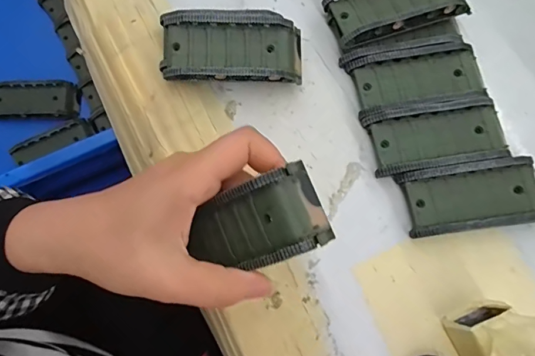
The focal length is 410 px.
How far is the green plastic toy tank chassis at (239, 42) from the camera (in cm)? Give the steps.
Opposite edges: (163, 43), (300, 47)
True size: about 9.9 cm
Size in the image = sqrt((300 - 163)^2 + (47 - 43)^2) = 137 px
Depth = focal length * true size / size in the image = 410 * 9.9 / 137 = 29.6 cm
